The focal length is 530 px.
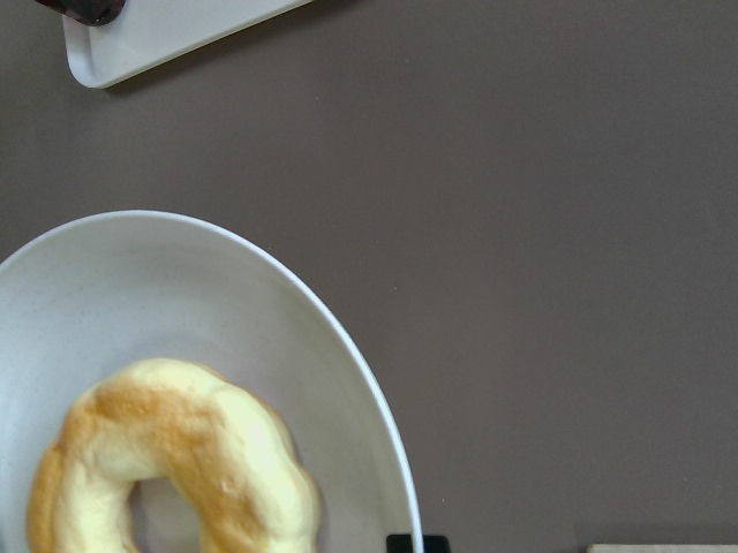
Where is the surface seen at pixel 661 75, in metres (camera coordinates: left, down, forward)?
(-0.157, -0.108, 0.288)

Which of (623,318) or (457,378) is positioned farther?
(457,378)

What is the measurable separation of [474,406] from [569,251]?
10.9 cm

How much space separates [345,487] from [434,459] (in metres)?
0.188

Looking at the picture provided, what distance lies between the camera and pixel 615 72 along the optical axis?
0.296 m

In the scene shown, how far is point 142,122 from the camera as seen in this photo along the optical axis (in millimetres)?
425

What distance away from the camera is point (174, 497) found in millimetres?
180

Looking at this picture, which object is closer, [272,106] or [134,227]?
[134,227]

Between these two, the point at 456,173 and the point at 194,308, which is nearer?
the point at 194,308

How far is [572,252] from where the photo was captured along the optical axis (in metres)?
0.305

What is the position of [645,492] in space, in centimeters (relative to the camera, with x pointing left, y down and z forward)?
(-15.1, 12.0, 29.3)

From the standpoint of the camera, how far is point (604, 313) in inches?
11.79

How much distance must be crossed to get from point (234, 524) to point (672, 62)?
30.5 centimetres

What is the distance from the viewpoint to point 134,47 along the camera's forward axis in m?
0.426

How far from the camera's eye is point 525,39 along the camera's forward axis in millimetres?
314

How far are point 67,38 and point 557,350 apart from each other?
45.9cm

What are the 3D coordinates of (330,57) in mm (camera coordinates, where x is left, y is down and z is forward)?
(27, -148, 362)

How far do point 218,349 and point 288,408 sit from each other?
3.2cm

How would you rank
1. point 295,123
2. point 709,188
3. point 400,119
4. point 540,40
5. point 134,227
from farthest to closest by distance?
point 295,123
point 400,119
point 540,40
point 709,188
point 134,227

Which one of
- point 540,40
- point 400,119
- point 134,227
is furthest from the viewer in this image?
point 400,119

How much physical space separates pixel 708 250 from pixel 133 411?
282mm

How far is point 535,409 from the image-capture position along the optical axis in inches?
12.36

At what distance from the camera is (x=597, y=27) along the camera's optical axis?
0.981 ft
